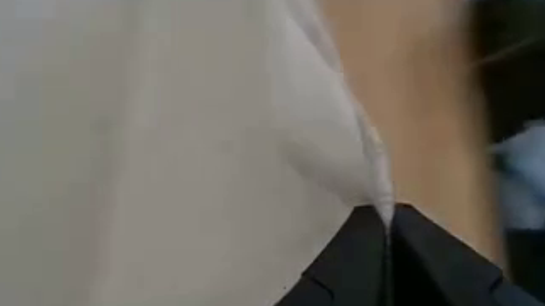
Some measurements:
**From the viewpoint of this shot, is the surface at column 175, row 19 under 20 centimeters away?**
No.

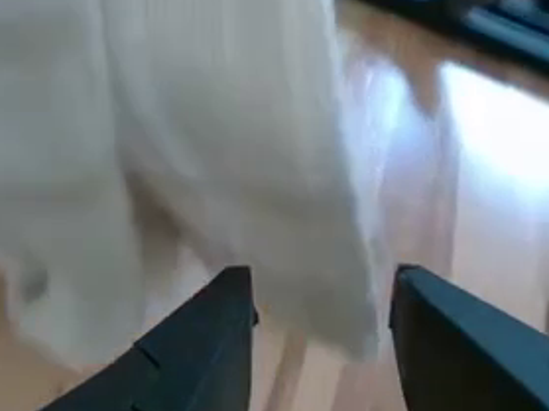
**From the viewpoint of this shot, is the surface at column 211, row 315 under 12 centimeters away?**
Yes.

